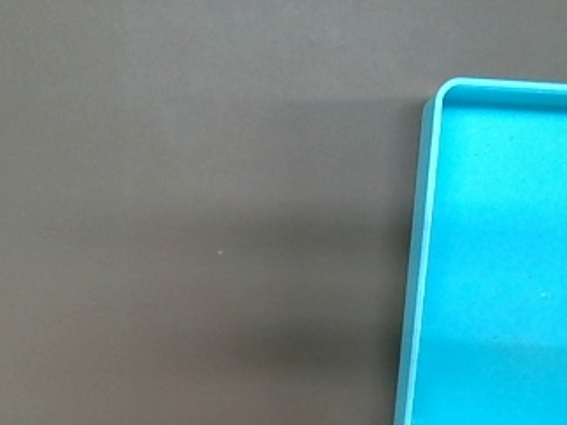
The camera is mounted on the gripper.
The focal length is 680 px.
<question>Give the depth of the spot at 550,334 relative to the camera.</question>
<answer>54.1 cm</answer>
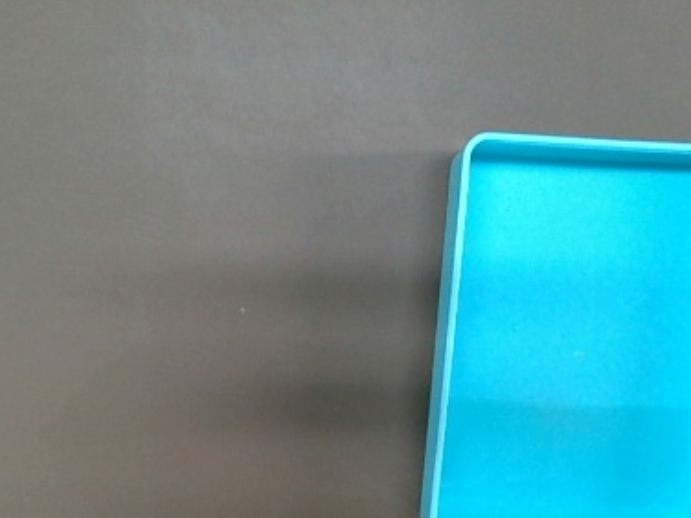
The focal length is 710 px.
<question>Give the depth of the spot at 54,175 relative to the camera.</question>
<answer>52.9 cm</answer>
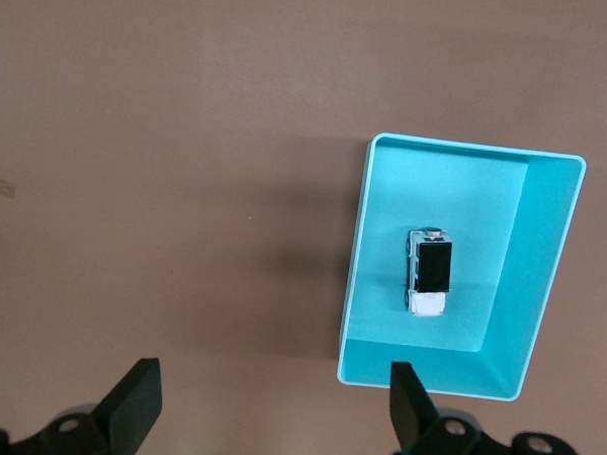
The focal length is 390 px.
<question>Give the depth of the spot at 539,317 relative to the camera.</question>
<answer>47.3 cm</answer>
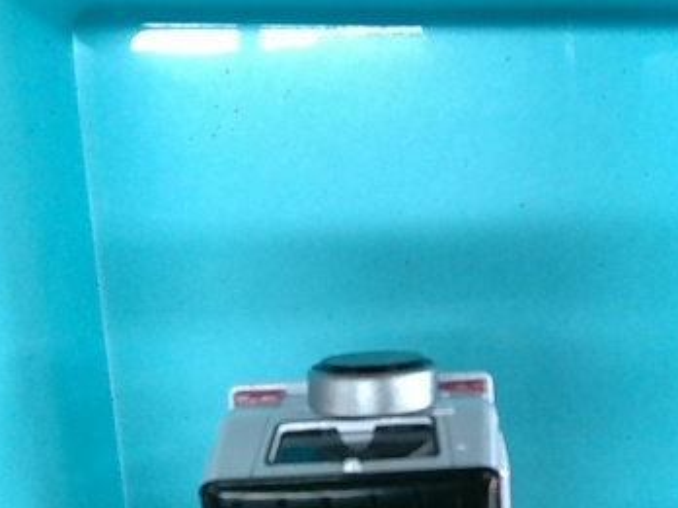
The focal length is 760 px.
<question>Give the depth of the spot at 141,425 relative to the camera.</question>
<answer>27.1 cm</answer>
